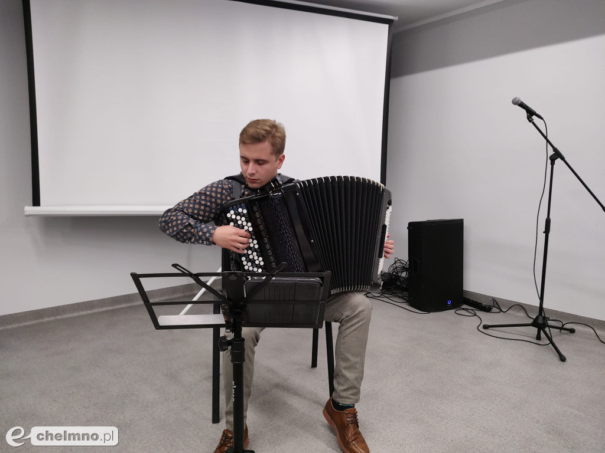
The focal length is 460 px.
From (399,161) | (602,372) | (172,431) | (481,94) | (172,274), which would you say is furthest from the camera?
(399,161)

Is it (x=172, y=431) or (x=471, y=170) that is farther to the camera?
(x=471, y=170)

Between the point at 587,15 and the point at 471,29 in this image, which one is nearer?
the point at 587,15

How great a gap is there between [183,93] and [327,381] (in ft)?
6.11

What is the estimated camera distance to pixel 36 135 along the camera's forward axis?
2.45 meters

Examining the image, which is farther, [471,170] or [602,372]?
[471,170]

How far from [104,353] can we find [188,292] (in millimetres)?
1126

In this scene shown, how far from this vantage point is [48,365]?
7.00ft

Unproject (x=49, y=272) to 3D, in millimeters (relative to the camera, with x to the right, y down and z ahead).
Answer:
(-1536, 278, 2797)

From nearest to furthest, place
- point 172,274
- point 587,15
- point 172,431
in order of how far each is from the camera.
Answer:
point 172,274, point 172,431, point 587,15

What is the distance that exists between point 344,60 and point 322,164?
755mm

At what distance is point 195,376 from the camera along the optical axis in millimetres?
2045

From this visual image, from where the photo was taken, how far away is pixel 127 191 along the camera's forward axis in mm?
2689

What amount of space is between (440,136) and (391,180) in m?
0.59

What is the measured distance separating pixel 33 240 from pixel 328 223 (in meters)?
2.11

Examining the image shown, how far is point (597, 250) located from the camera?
2764 mm

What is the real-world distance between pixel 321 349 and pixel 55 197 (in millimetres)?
1665

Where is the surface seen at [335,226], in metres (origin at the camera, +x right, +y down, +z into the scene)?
(0.10, 0.00, 1.46)

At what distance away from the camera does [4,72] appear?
2.54 m

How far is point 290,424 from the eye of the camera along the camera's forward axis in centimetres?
167

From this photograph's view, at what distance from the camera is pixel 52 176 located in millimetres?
2516

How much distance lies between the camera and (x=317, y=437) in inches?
62.6

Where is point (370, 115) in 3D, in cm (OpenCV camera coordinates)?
(50, -81, 338)
